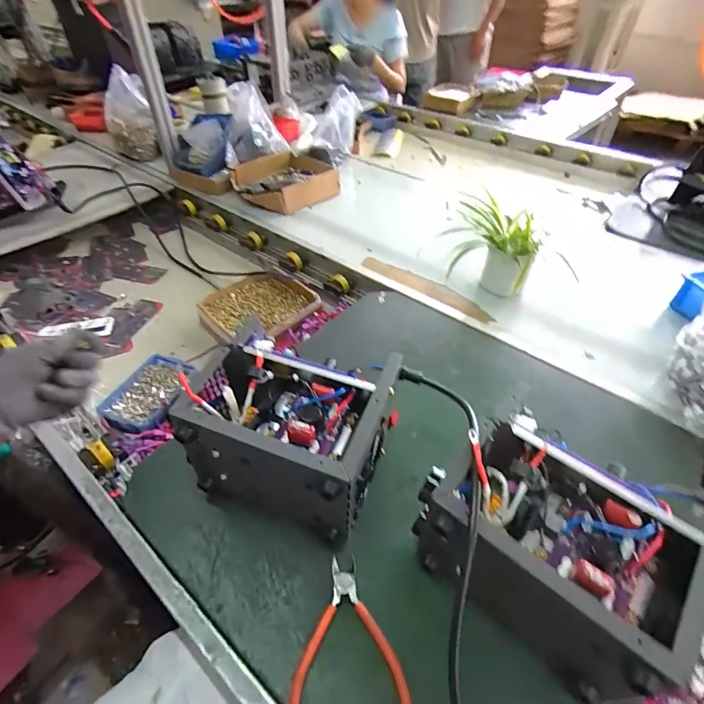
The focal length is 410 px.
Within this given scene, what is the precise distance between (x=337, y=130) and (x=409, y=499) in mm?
1289

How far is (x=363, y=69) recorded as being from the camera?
190.6 cm

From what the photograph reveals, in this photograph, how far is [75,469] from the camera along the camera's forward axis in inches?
22.00

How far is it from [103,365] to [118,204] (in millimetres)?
569

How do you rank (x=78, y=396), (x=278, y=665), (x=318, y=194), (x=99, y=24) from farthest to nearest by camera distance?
(x=99, y=24) > (x=318, y=194) > (x=78, y=396) > (x=278, y=665)

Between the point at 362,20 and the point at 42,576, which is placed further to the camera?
the point at 362,20

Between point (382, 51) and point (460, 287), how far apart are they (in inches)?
64.96

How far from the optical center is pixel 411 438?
593 mm

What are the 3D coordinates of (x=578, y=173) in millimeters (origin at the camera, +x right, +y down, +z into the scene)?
(803, -632, 1445)

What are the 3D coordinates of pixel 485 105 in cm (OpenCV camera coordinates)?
(57.9, -107.0, 177.3)

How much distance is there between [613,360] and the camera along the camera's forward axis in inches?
28.51

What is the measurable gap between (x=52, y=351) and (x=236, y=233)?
772 mm

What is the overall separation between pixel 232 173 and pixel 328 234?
1.430ft

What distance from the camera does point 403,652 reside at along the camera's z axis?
41.3cm

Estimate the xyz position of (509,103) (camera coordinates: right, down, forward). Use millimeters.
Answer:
(680, -1076, 1765)

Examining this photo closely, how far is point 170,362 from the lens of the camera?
0.76 meters

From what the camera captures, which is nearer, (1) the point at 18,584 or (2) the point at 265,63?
(1) the point at 18,584

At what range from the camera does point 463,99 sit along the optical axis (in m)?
1.75

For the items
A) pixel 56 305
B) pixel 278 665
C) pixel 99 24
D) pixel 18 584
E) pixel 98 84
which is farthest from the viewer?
pixel 98 84

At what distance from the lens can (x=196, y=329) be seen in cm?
91.9

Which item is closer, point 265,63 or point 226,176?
point 226,176

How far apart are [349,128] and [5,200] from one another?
997 mm

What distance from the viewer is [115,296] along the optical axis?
990 millimetres
